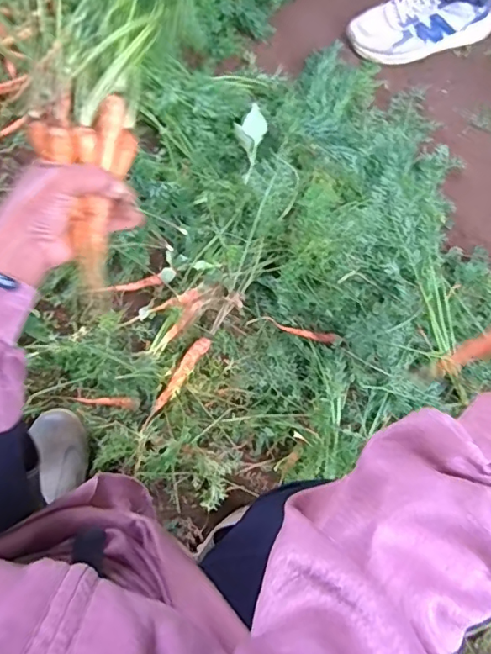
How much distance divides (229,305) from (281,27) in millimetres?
567

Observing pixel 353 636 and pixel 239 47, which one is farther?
pixel 239 47

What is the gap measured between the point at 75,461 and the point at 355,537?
0.50m

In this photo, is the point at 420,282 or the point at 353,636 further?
the point at 420,282

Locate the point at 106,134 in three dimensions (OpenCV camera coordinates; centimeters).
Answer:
(-11.1, -15.4, 41.8)

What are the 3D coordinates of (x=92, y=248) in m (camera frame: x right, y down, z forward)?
(-0.131, -0.067, 0.447)

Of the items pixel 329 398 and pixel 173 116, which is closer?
pixel 329 398

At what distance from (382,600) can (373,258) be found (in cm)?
59.5

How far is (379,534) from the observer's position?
324 millimetres

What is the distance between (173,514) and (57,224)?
50.8 centimetres

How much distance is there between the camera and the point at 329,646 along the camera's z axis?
0.953 feet

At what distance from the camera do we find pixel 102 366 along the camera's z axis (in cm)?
78.1

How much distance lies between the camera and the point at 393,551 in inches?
12.78

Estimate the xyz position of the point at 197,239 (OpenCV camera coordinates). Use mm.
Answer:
(-76, -140, 837)

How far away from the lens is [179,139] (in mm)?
879

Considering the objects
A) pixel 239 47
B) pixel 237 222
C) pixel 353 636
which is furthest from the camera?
pixel 239 47

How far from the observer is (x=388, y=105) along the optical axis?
0.93 meters

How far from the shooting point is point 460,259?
0.87 metres

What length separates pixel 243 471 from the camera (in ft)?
2.55

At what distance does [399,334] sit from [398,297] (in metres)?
0.06

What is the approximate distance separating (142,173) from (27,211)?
1.625ft

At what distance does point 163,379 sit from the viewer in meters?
0.78

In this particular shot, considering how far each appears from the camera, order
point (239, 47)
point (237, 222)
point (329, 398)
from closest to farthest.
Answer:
point (329, 398), point (237, 222), point (239, 47)
